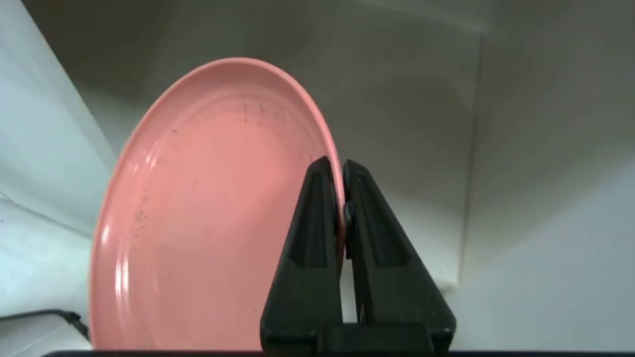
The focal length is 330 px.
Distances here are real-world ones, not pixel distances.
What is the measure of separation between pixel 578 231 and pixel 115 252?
246mm

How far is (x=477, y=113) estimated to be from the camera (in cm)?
42.1

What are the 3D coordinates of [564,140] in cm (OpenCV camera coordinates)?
(15.7, -2.4, 20.2)

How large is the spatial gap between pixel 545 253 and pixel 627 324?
2.45 inches

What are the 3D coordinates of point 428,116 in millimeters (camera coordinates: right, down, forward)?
(146, -79, 419)

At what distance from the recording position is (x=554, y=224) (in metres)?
0.18

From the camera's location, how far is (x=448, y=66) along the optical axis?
477 millimetres

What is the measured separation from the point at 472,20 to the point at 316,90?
311 millimetres

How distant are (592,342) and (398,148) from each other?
0.27 metres

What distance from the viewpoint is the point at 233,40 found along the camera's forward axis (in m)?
0.48

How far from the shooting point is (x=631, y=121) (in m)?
0.15

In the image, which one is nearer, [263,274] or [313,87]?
[263,274]

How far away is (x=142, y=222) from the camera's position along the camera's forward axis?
181 millimetres

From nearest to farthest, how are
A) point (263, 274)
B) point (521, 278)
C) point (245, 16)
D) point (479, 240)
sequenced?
point (263, 274), point (521, 278), point (479, 240), point (245, 16)

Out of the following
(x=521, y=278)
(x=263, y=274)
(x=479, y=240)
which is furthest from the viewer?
(x=479, y=240)

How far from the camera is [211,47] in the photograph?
0.47m

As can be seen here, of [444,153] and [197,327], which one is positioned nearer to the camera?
[197,327]

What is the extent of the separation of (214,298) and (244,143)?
7.5 centimetres

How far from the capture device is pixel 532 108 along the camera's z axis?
26.4cm

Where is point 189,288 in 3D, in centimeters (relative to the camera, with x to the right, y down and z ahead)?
(-6.3, 5.5, 16.3)

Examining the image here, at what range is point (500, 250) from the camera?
0.24m

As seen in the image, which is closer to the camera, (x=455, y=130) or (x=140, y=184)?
(x=140, y=184)

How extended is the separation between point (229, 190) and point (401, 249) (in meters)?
0.10
